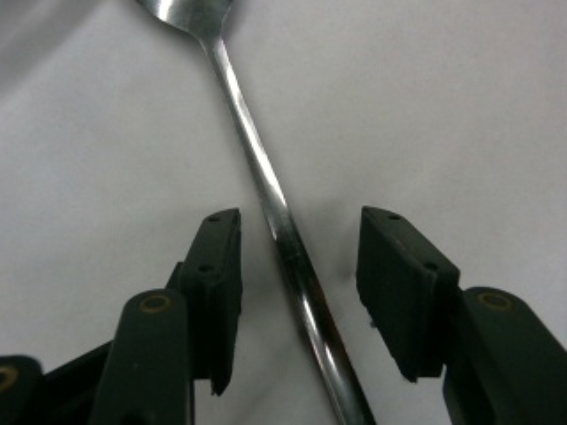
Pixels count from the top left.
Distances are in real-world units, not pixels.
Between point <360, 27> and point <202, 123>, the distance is 54 millimetres.
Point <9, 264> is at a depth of 102 millimetres.
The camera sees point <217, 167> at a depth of 109 millimetres.
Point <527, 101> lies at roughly 121 millimetres from the camera.
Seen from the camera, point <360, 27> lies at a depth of 114 millimetres.
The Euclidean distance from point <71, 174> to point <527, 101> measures 137 millimetres.
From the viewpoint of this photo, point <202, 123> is 108 millimetres away.
